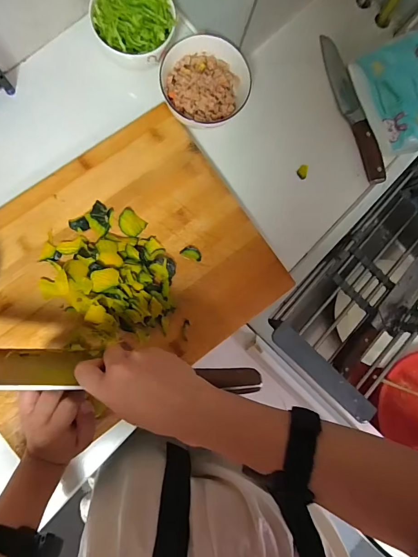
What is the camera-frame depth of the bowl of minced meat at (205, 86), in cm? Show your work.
Edges: (205, 34), (205, 127)
Real size across the line of sight ~ 12.4 cm
Size in pixels = 127 - 34 = 93 px
Focal length ~ 360 px
Depth = focal length * real size / size in pixels = 360 * 12.4 / 93 = 48.0 cm
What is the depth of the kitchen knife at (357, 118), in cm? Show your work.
Edges: (321, 35), (381, 182)
Real size across the line of sight ~ 22.9 cm
Size in pixels = sqrt((381 - 321)**2 + (182 - 35)**2) = 159 px
Depth = focal length * real size / size in pixels = 360 * 22.9 / 159 = 51.8 cm
